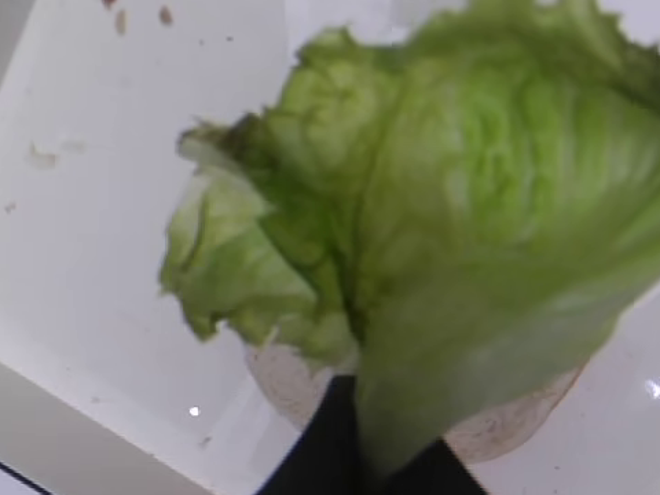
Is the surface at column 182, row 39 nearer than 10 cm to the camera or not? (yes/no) No
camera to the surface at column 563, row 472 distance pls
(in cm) 19.4 cm
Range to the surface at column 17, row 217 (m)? 0.204 m
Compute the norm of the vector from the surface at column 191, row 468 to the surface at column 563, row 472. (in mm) 116 mm
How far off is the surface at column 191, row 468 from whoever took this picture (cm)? 22.2 cm
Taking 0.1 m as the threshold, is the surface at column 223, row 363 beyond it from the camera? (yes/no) Yes
